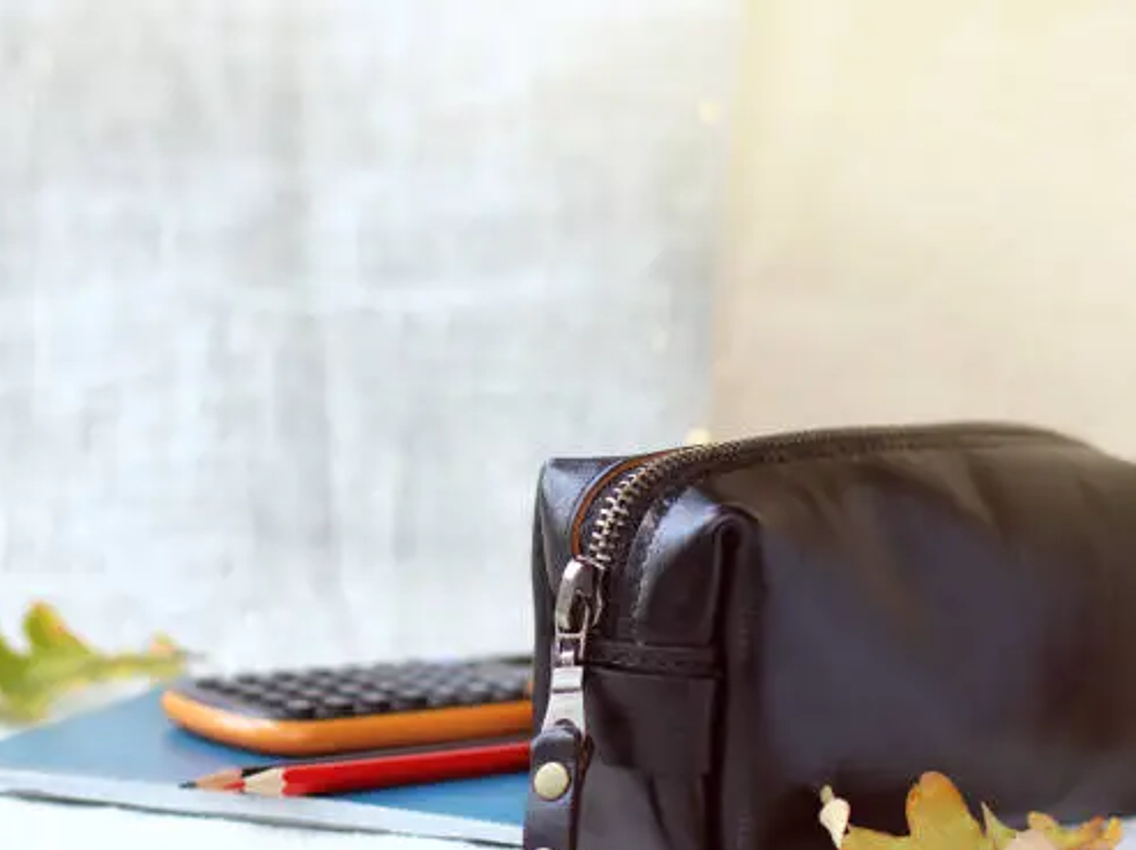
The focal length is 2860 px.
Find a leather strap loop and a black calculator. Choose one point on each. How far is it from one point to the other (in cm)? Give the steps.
Leather strap loop: pixel (554, 811), depth ≈ 57.7 cm
Black calculator: pixel (360, 703), depth ≈ 68.6 cm
Offset in the image plane ≈ 4.4 cm
Depth offset = 68.6 - 57.7 = 10.9 cm
Distance = √(offset in the image plane² + depth offset²) = √(4.4² + 10.9²) = 11.8 cm
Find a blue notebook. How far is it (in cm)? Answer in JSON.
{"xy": [173, 759], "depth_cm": 68.2}
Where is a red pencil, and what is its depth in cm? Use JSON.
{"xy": [390, 770], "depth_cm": 65.2}
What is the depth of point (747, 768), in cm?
57.3
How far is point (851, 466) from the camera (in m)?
0.610
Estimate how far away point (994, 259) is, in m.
0.860
